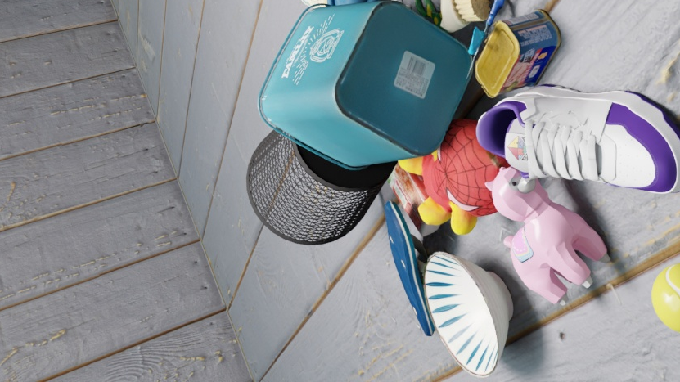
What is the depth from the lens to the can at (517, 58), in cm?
84.1
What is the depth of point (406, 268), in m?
1.148
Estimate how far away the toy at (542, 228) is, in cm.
85.0
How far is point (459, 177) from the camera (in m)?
0.916
